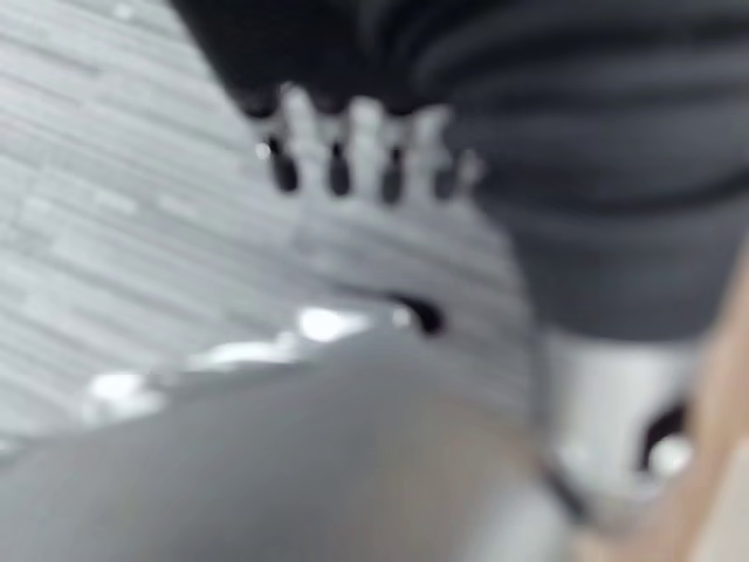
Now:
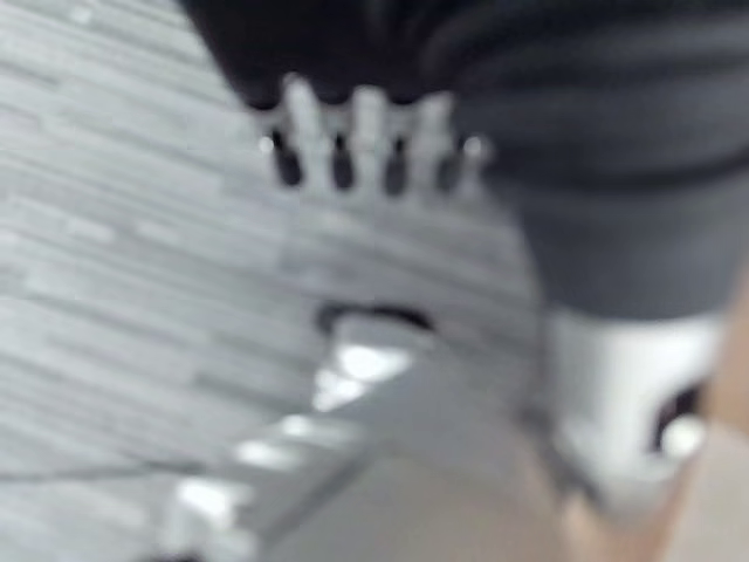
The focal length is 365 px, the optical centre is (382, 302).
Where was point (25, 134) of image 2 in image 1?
[62, 110]
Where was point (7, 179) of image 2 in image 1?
[43, 153]
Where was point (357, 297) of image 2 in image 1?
[367, 283]
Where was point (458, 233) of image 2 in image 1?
[472, 223]
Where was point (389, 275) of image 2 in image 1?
[399, 262]
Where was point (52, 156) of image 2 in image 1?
[86, 132]
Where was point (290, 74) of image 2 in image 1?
on the gripper
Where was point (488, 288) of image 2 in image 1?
[500, 280]
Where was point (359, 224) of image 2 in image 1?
[373, 210]
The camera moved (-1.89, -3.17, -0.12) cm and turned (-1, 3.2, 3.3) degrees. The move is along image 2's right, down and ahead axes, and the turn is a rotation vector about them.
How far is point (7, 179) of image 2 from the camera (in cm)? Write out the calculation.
Same point in image 1: (43, 153)
Lens distortion: small
Corrected for the turn = (43, 153) rotated by (1, -3.2, -3.3) degrees = (-9, 158)
Shift in y = 158 - 179 = -21 px
Pixels from centre = 158 - 302 = -144 px
Depth = (focal length * move down - pixels from centre * move ahead) / shift = (365 * (-3.17) - (-144) * (-0.12)) / (-21) = (-1157.05 - 17.28) / (-21) = -1174.33 / (-21) = 55.9 cm
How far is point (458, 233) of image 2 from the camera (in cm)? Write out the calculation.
Same point in image 1: (472, 223)
Lens distortion: small
Corrected for the turn = (472, 223) rotated by (1, -3.2, -3.3) degrees = (446, 213)
Shift in y = 213 - 233 = -20 px
Pixels from centre = 213 - 302 = -89 px
Depth = (focal length * move down - pixels from centre * move ahead) / shift = (365 * (-3.17) - (-89) * (-0.12)) / (-20) = (-1157.05 - 10.68) / (-20) = -1167.73 / (-20) = 58.4 cm
